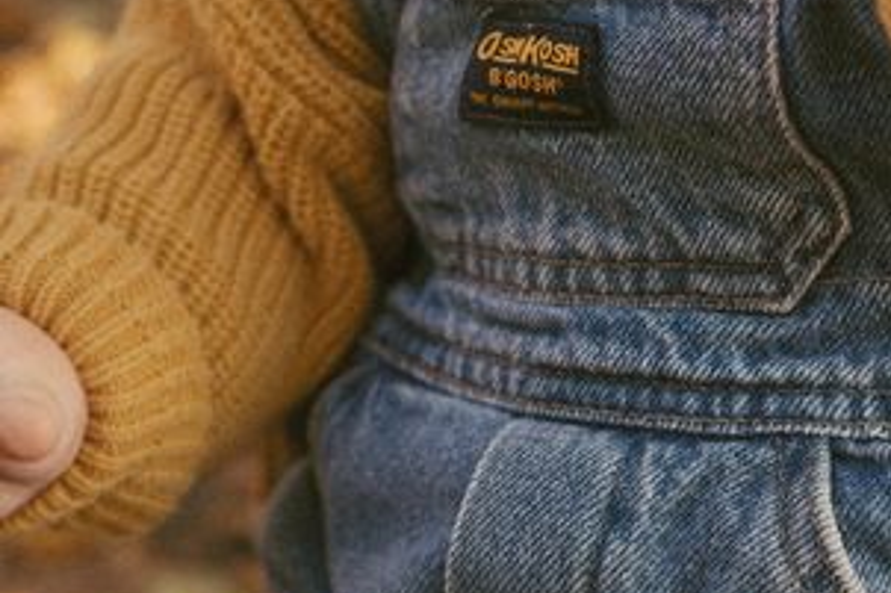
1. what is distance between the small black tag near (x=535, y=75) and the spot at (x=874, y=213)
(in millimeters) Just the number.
102
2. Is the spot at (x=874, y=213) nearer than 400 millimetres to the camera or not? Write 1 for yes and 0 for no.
0
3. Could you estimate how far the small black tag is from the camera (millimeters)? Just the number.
877
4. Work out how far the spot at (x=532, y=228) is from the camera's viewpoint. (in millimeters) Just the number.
904
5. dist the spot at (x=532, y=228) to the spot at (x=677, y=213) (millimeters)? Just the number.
51
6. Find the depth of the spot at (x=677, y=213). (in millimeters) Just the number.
872
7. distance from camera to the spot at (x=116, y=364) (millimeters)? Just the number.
928
